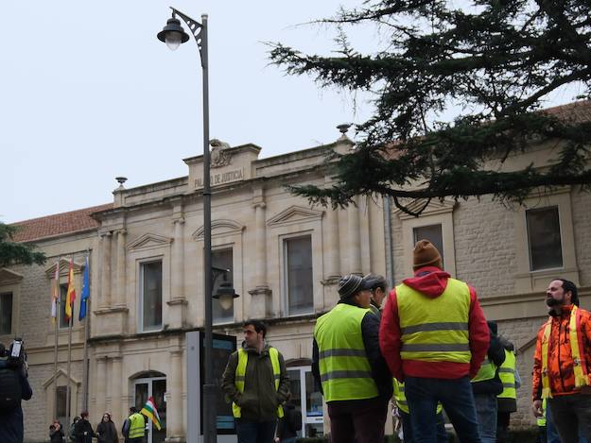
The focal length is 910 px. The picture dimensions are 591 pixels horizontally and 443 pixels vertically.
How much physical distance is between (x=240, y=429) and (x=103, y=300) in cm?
2963

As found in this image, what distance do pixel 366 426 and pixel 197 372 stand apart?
37.7 ft

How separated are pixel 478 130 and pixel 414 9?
3316mm

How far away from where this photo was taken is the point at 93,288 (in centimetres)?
3845

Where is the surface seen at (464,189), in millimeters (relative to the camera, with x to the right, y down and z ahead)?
(3947, -741, 21422)

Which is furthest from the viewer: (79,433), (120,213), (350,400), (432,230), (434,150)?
(120,213)

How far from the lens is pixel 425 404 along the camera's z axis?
6.21 metres

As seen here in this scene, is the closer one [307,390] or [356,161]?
[356,161]

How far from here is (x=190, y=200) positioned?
119ft

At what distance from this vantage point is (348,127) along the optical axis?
22.7 metres

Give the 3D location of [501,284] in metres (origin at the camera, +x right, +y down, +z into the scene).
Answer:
(6.45, 2.00, 28.69)

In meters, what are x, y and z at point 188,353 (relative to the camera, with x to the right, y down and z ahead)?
(-2.15, 2.67, 18.08)

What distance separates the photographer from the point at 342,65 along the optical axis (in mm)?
21012

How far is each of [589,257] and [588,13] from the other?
9551 millimetres

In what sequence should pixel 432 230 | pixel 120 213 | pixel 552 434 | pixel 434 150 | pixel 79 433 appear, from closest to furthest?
1. pixel 552 434
2. pixel 434 150
3. pixel 79 433
4. pixel 432 230
5. pixel 120 213

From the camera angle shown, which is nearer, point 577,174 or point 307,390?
point 577,174

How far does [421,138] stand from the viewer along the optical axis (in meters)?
21.1

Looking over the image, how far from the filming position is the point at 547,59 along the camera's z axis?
20.0 m

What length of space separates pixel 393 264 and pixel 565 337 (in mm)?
23374

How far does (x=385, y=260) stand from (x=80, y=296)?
13.9m

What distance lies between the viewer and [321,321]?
7.21 meters

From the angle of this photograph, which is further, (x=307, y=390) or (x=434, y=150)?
(x=307, y=390)

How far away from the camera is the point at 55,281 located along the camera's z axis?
1503 inches
